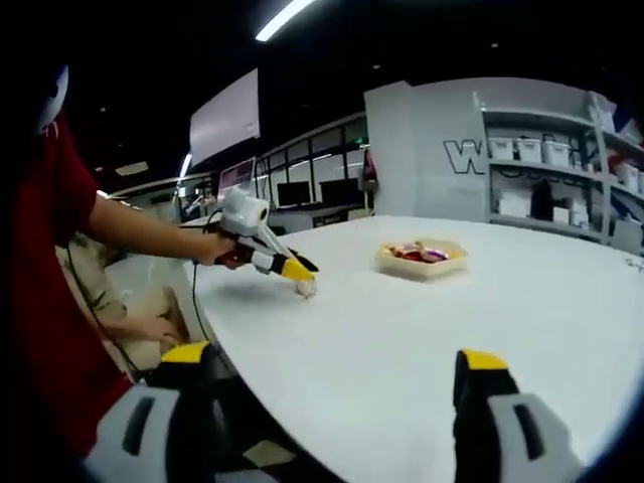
1. Work out how far point (468, 207) is from the camera's viewpoint.
Maybe 1.02 m.
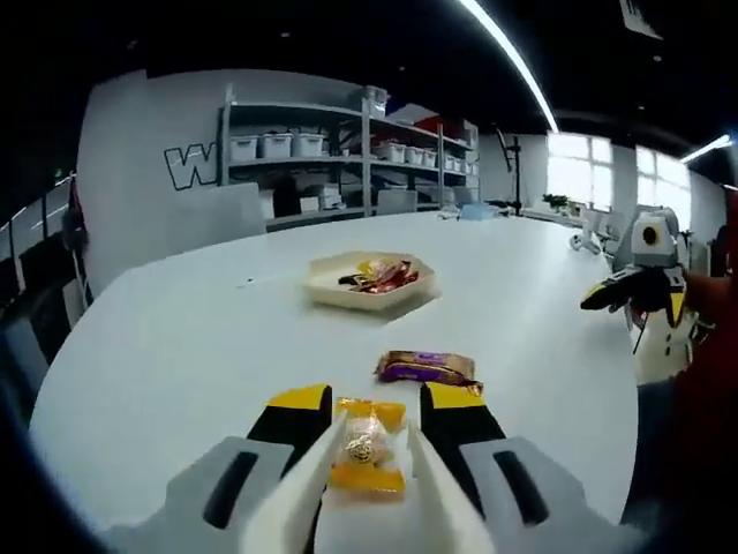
2. Work out how far point (494, 150) is from the camera's viewpoint.
Maybe 4.33 m.
